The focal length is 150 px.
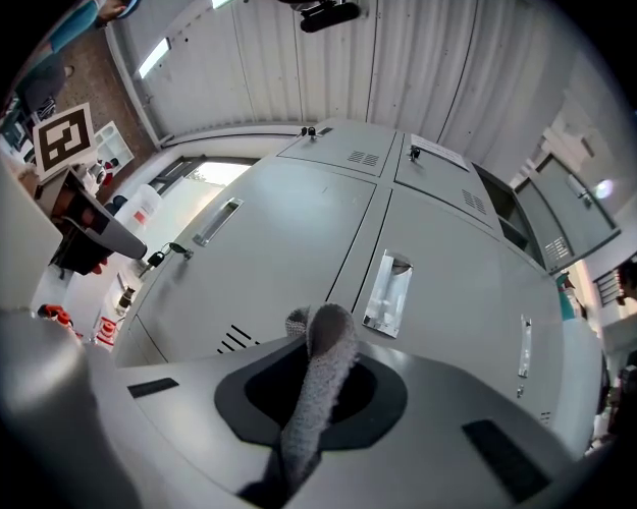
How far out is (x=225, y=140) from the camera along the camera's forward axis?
1796 millimetres

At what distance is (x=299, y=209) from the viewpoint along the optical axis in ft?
0.801

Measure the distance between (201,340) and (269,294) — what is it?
104 millimetres

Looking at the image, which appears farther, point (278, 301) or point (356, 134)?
point (356, 134)

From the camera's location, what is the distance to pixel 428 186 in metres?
0.280

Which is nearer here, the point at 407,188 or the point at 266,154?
the point at 407,188

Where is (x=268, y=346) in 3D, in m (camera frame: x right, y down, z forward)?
(-0.031, 0.057, 0.084)

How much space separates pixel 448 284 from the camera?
6.74 inches

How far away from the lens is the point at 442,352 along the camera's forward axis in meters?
0.130

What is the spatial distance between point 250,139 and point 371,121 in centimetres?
151.2

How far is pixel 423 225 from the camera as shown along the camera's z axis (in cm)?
22.3

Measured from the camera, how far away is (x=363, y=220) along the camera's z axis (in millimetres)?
229

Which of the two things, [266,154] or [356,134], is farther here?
[266,154]

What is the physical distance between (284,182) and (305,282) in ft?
0.686

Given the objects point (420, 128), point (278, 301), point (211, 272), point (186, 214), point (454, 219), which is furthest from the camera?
point (186, 214)

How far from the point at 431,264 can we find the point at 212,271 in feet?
1.009

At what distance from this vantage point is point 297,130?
148.3 centimetres

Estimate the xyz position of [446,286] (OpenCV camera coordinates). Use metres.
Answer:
(0.174, 0.043, 0.170)

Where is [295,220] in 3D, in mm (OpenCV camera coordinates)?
(-36, -52, 231)

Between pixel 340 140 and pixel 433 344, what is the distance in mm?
515

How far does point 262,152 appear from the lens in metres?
1.786

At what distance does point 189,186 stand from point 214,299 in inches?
102.20

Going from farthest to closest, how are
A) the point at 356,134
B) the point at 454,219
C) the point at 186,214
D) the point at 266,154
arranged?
the point at 266,154 > the point at 186,214 > the point at 356,134 > the point at 454,219
